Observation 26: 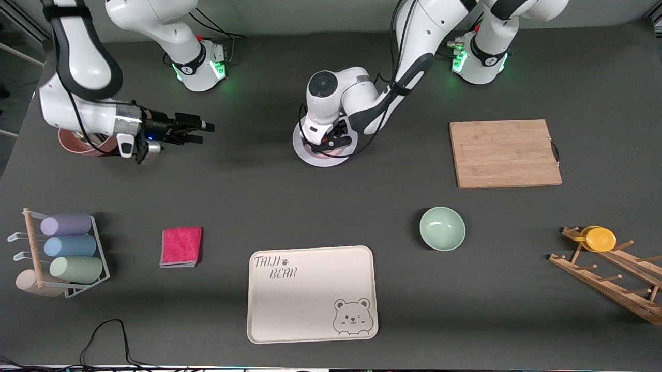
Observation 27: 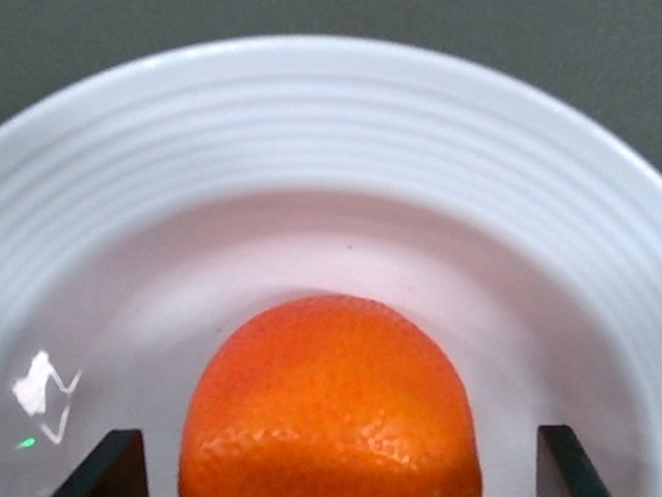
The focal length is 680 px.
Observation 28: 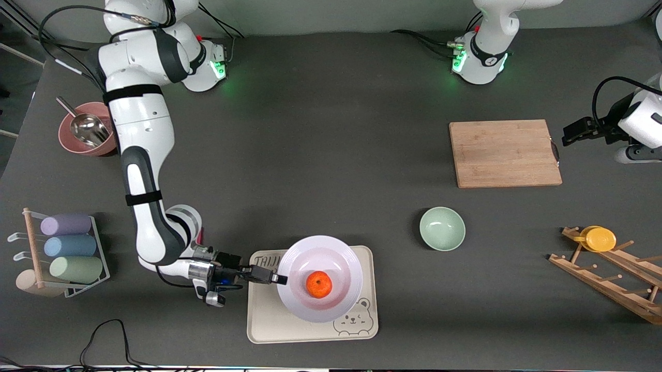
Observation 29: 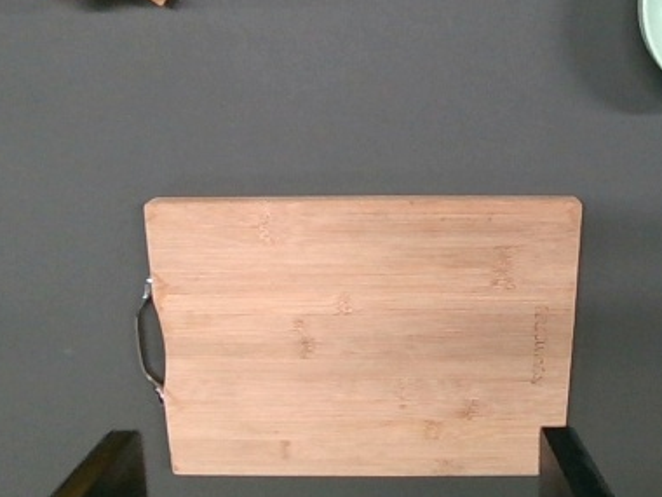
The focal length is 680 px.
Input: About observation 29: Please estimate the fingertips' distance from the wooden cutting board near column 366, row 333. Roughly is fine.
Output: Estimated at 37 cm.
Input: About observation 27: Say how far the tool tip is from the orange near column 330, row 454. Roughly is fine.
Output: It measures 4 cm.
